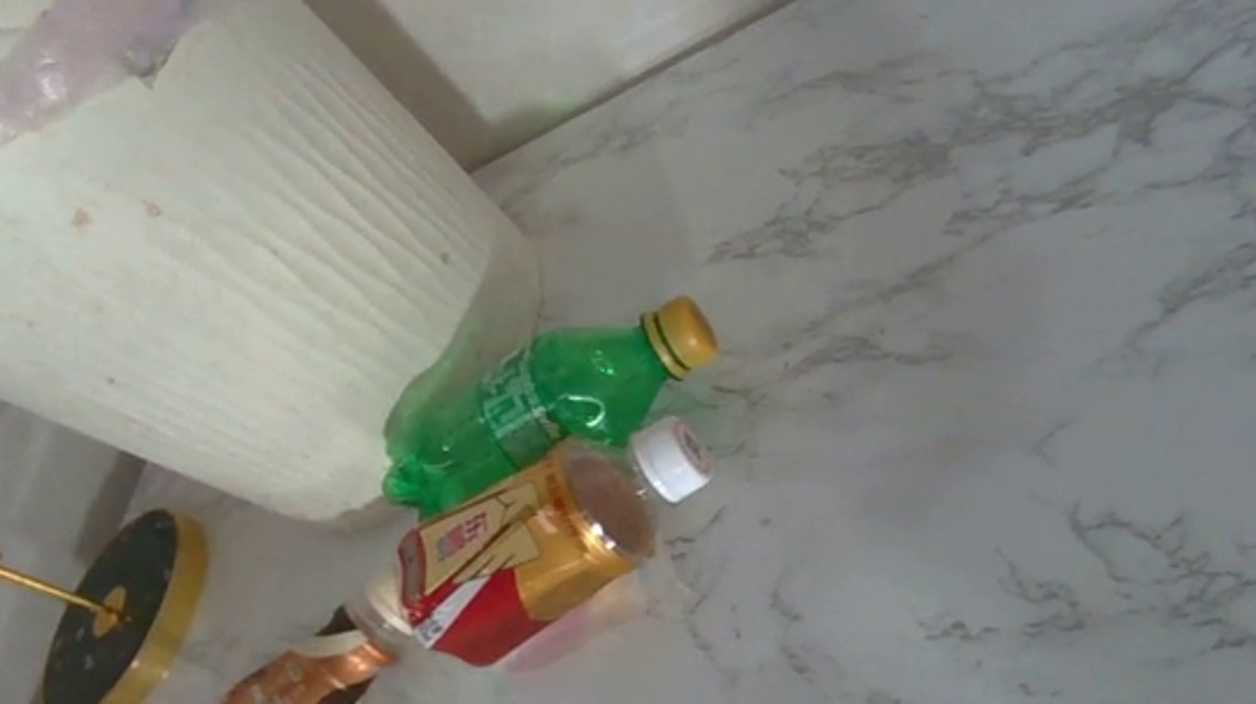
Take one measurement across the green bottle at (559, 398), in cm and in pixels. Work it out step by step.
Actual span ≈ 15.6 cm
Endpoints: (393, 460), (715, 340)
Span in pixels = √((715 - 393)² + (460 - 340)²) = 344 px
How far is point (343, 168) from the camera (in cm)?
40.1
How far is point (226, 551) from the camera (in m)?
0.598
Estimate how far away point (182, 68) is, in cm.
34.2
